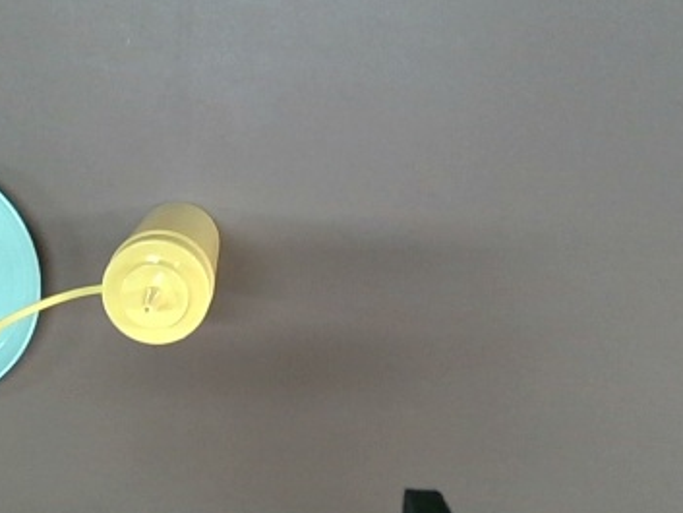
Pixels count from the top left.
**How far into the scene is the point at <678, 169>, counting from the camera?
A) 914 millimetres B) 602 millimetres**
B)

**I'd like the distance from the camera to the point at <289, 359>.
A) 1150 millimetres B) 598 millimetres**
B)

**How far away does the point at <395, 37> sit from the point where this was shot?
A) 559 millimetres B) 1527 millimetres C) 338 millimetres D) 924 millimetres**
A)

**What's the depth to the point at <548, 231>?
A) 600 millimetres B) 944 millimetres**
A)

